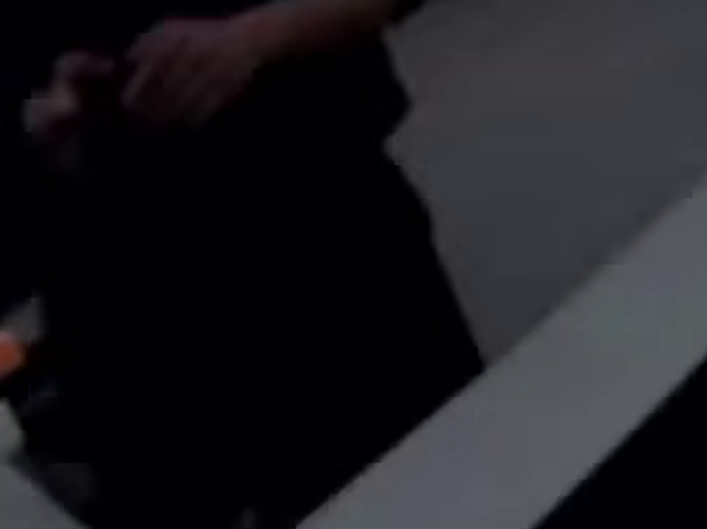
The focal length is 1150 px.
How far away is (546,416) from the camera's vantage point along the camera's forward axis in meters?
1.024

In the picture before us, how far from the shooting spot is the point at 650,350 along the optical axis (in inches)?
41.33

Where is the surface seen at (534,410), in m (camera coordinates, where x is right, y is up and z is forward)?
(0.167, -0.134, 1.041)

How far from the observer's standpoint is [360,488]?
1.044 m

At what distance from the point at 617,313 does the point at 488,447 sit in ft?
0.751

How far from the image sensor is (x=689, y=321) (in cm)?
106.4

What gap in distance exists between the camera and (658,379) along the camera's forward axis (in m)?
0.994

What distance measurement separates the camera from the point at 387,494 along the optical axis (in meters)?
1.016

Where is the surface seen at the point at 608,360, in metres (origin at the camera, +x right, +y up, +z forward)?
(0.243, -0.091, 1.065)

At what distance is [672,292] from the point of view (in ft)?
3.707

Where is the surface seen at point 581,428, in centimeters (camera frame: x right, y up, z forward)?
(19.9, -14.3, 97.6)

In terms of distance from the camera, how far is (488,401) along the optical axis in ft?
3.585

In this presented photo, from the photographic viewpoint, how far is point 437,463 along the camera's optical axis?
1.031 m
